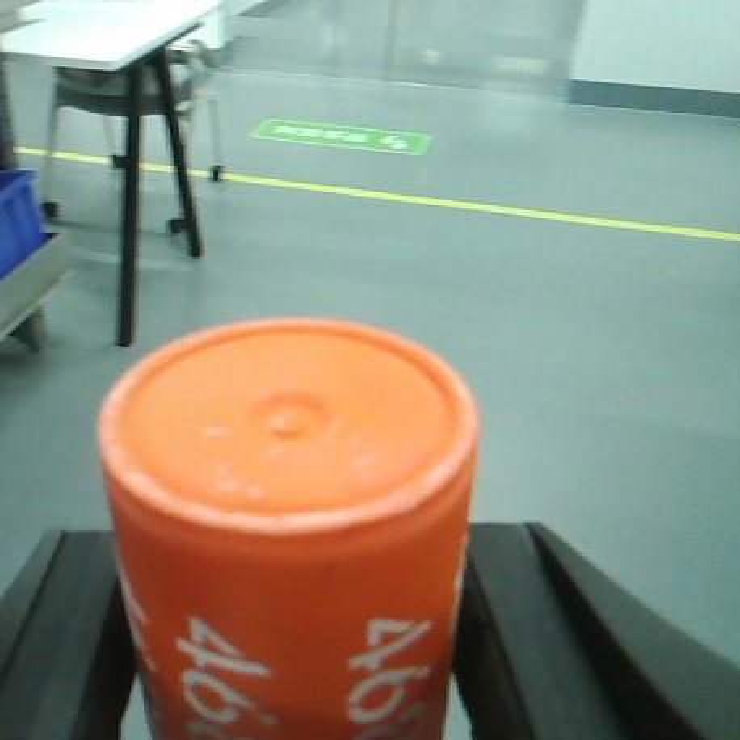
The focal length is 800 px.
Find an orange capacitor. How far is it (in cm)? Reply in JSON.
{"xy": [288, 535], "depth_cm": 7.7}
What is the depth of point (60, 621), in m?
0.092
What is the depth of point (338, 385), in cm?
9.5
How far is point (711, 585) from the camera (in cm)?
146.0
